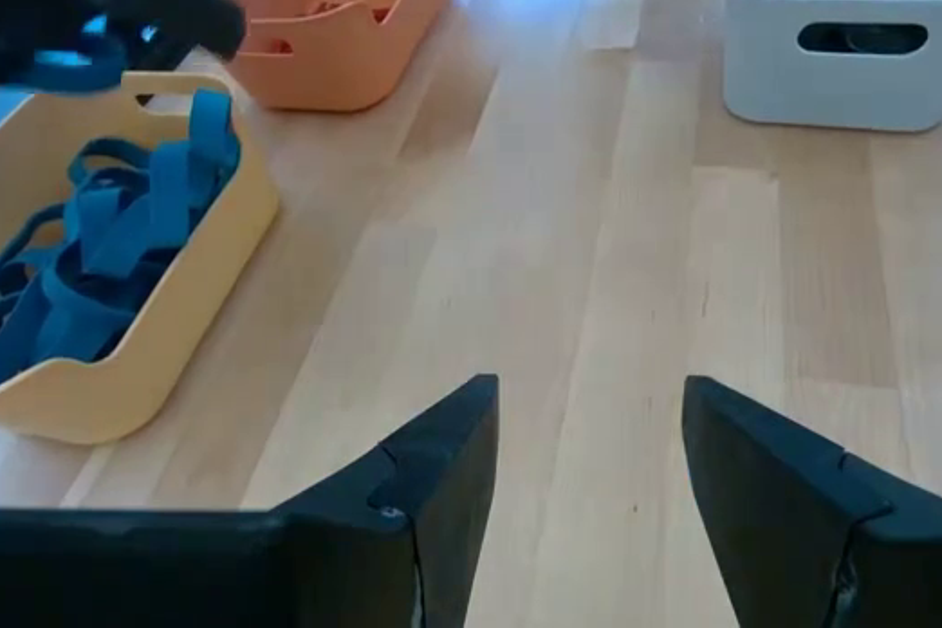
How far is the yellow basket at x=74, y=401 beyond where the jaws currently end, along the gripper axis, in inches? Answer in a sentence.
Ignoring sideways offset, the yellow basket at x=74, y=401 is ahead of the fingertips along the gripper's pointing direction by 4.9 in.
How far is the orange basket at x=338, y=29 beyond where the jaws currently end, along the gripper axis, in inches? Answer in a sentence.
Ignoring sideways offset, the orange basket at x=338, y=29 is ahead of the fingertips along the gripper's pointing direction by 11.6 in.
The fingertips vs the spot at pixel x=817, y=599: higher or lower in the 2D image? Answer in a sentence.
In the 2D image, the fingertips appear higher than the spot at pixel x=817, y=599.
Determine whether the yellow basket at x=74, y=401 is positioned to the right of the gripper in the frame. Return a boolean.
False
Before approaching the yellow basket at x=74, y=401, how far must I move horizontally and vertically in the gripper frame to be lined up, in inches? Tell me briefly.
Shift 8.2 in left and 2.7 in down.
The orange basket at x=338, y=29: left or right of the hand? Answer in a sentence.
The orange basket at x=338, y=29 is positioned to the gripper's left.
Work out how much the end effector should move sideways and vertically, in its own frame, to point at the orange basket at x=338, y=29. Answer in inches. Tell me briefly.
Move the gripper 5.0 in left and 3.7 in up.
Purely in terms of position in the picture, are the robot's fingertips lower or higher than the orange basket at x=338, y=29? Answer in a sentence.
In the picture, the robot's fingertips appear lower than the orange basket at x=338, y=29.
